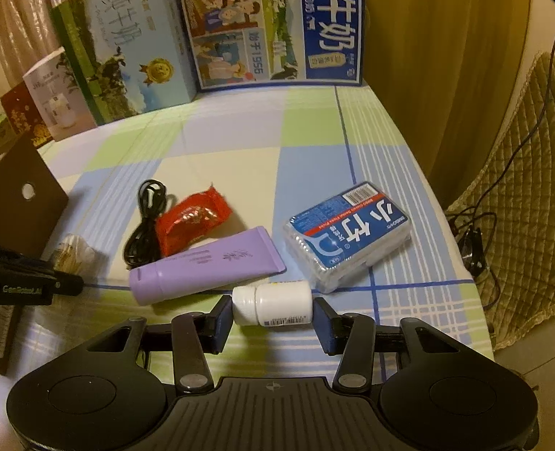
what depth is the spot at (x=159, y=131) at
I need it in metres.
0.358 m.
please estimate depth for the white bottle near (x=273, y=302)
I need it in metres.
0.135 m.
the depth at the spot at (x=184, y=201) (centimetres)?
21.9 cm.
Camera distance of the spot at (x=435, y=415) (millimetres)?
38 mm.
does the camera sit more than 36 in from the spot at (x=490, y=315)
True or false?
False.
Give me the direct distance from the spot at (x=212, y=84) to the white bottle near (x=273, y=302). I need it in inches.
16.5 in.
